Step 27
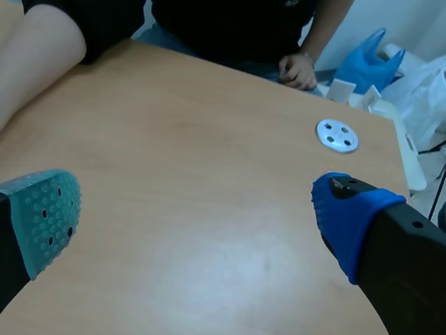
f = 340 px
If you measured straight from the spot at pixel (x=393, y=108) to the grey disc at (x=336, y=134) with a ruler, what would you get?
126.1 cm.
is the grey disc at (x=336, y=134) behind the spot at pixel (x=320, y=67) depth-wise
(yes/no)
No.
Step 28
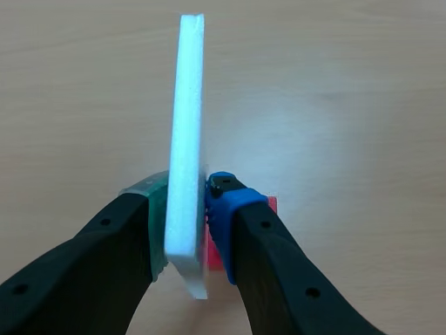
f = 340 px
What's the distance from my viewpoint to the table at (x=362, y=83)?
22.5 cm.
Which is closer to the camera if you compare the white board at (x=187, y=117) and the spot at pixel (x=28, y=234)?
The white board at (x=187, y=117).
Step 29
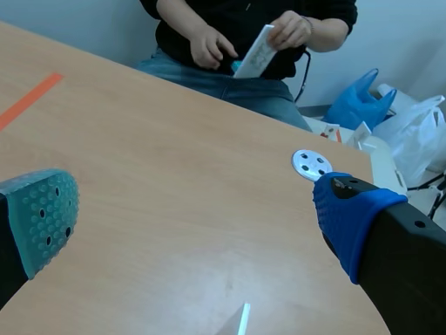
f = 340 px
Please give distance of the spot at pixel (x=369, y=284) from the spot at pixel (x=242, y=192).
41.1 cm.
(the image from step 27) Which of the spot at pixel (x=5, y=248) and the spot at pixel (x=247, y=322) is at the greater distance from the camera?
The spot at pixel (x=247, y=322).
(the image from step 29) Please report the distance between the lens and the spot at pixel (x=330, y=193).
11.4 cm.
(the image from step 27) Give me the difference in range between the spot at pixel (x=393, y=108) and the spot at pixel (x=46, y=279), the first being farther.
129.5 cm.
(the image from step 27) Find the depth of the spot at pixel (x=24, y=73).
42.7 cm.
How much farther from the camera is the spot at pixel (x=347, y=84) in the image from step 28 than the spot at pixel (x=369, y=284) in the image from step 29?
13.1 cm.
